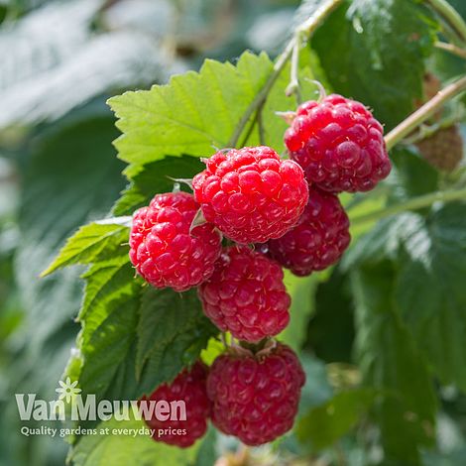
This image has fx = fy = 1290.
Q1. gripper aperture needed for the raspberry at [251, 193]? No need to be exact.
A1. 21 mm

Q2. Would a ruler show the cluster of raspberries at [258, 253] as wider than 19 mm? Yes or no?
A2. Yes

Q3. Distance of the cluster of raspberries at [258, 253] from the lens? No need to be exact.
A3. 260 mm

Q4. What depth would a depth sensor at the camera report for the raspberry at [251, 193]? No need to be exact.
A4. 242 mm

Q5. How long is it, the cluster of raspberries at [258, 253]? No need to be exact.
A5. 72 mm

